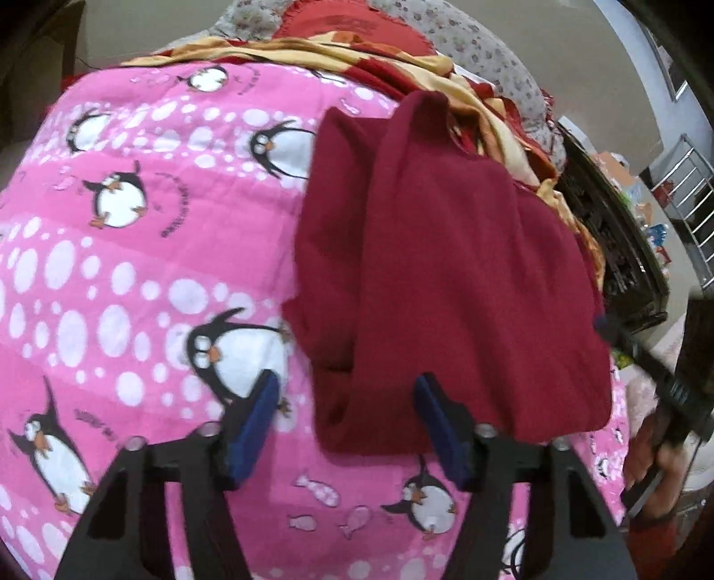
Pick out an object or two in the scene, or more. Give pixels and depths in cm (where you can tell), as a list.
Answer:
- pink penguin-print blanket [134, 232]: 10.4 cm
- dark red small garment [451, 286]

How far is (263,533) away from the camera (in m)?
0.087

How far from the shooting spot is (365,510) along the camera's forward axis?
11.1 cm

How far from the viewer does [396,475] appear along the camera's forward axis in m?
0.125

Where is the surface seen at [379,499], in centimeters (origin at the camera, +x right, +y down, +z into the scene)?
(1.8, 10.1, 11.6)

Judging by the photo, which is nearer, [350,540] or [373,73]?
[350,540]

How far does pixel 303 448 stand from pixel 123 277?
117 mm

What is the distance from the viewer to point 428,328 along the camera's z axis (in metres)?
0.133

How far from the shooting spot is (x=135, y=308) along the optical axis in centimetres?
9.7

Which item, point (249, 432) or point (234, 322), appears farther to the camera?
point (234, 322)

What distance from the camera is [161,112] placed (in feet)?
0.418

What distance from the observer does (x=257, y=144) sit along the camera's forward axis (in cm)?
15.5

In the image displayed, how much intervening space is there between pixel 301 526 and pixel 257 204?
0.570 feet

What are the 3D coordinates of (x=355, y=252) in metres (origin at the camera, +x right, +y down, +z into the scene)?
(0.005, -0.026, 0.133)

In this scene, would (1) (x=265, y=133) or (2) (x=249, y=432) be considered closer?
(2) (x=249, y=432)

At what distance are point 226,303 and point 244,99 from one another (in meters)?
0.155

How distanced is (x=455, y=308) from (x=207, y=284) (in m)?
0.129

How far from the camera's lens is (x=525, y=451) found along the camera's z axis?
61 millimetres
